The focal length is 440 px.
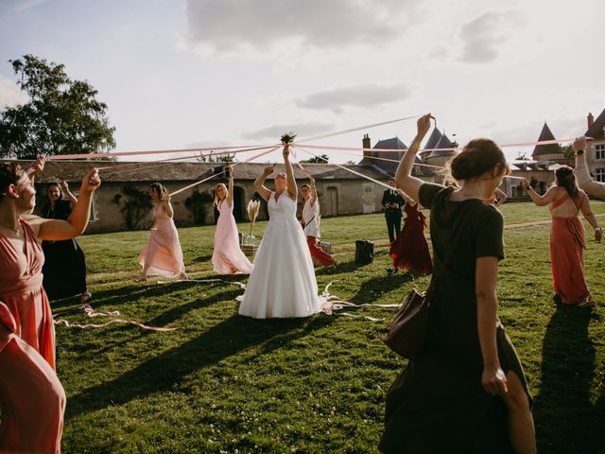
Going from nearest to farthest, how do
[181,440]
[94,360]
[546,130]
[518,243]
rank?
[181,440] → [94,360] → [518,243] → [546,130]

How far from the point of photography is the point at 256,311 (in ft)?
22.9

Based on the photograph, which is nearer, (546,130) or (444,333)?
(444,333)

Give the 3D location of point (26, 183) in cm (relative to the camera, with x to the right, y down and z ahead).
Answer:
(-192, -31, 307)

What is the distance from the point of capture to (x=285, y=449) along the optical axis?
3490 mm

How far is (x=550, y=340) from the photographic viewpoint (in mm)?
5484

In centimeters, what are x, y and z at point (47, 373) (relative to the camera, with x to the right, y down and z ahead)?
(-159, 91, 275)

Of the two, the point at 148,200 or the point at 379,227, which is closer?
the point at 379,227

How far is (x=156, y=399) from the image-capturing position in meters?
4.40

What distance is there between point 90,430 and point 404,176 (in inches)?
135

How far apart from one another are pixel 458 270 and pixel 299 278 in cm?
468

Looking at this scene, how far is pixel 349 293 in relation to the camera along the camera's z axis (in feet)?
28.0

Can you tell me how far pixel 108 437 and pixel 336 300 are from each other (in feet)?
15.7

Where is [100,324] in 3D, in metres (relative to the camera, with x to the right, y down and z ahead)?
(-3.18, 1.54, 6.93)

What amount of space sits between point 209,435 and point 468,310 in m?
2.50

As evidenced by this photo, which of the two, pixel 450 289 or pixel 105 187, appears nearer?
pixel 450 289

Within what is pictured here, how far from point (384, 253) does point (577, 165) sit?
372 inches

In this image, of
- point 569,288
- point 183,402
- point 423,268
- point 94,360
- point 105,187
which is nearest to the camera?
point 183,402

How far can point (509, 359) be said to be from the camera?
245cm

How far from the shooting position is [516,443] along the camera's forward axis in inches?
92.7

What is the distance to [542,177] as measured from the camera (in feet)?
184

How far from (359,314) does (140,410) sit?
375 centimetres

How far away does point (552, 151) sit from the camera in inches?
2495
